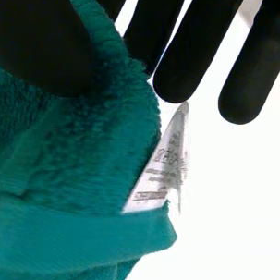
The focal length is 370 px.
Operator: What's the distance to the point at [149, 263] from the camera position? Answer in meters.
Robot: 0.332
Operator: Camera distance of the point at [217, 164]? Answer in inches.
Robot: 17.4
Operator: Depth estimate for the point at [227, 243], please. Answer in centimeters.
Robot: 40.1
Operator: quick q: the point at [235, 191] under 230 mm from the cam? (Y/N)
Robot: N
